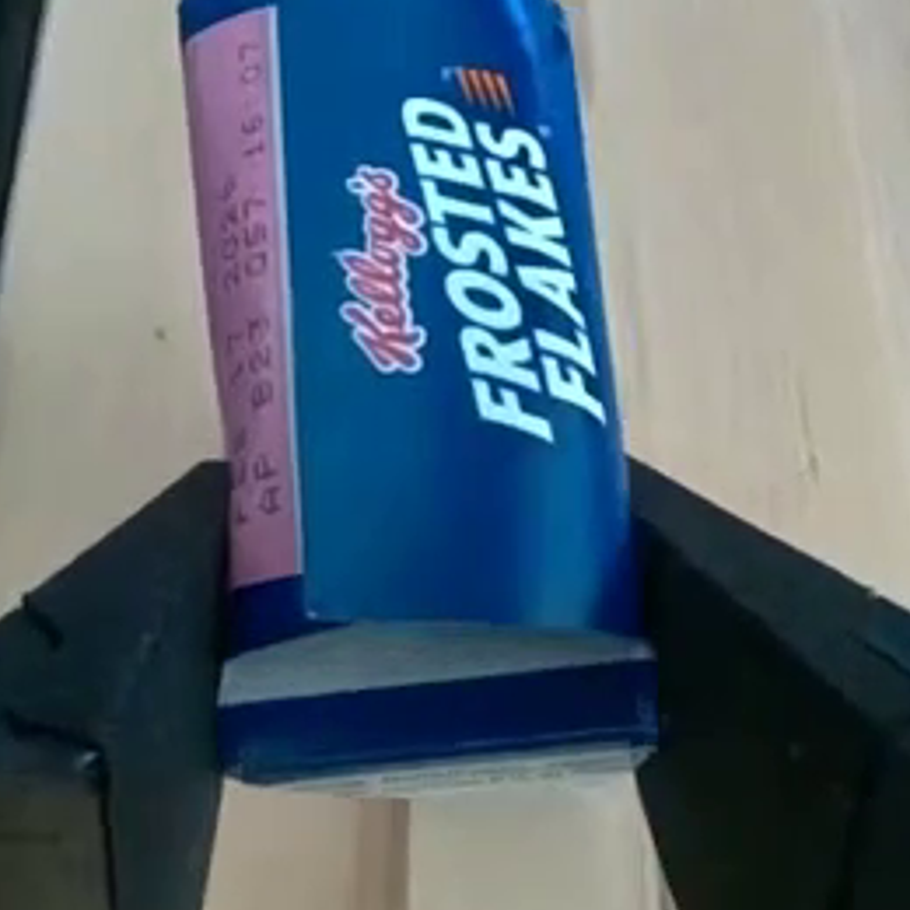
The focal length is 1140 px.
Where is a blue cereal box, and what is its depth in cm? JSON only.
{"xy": [439, 670], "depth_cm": 8.5}
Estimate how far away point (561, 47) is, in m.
0.11
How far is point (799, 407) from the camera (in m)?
0.21
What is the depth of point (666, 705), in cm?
8.5
